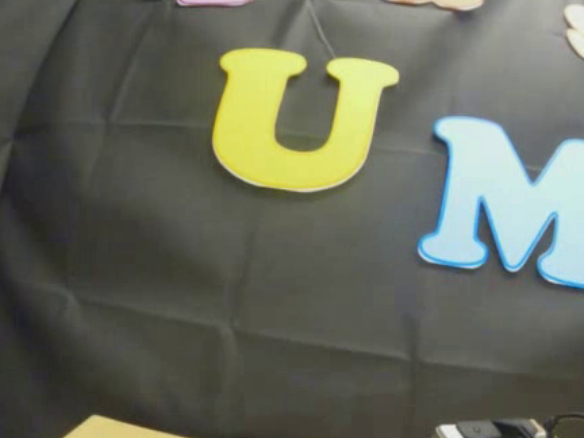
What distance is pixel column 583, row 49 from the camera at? Its depth is about 0.833 m.
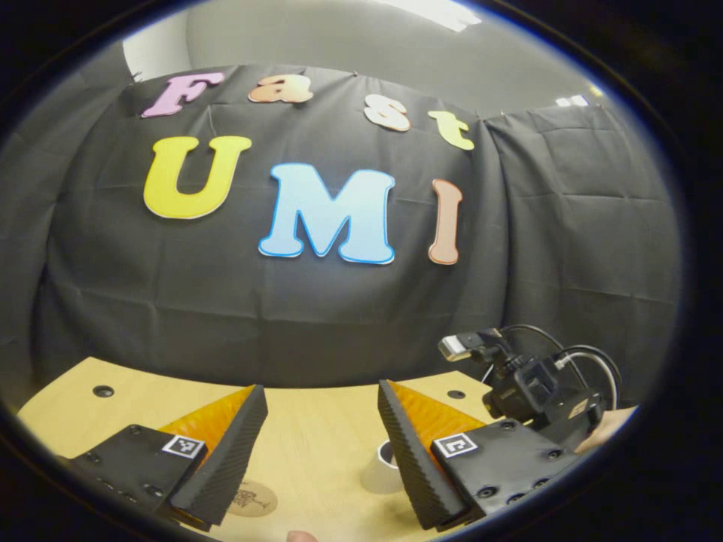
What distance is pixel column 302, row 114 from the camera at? Its depth is about 0.684 m.
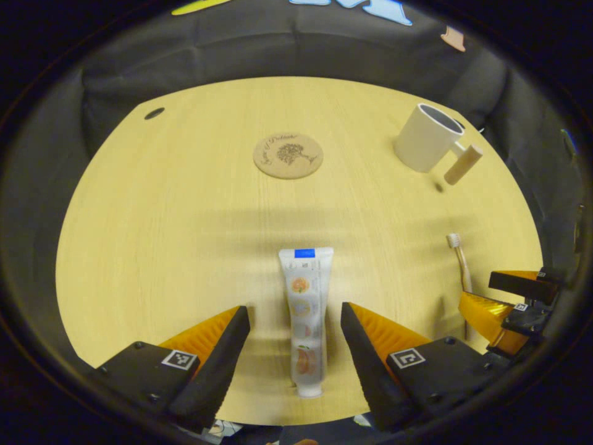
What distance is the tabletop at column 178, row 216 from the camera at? Its depth is about 0.190 m.
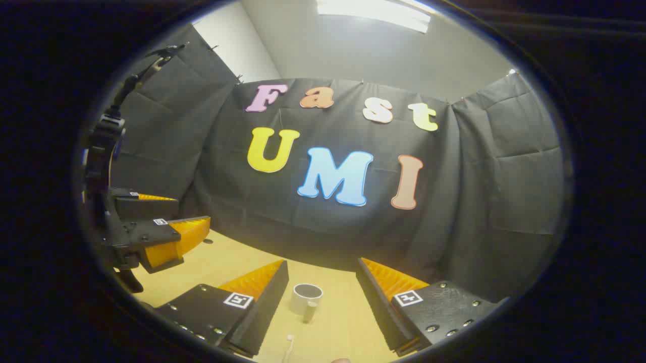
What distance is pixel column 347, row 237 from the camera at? Its depth is about 0.730 m.
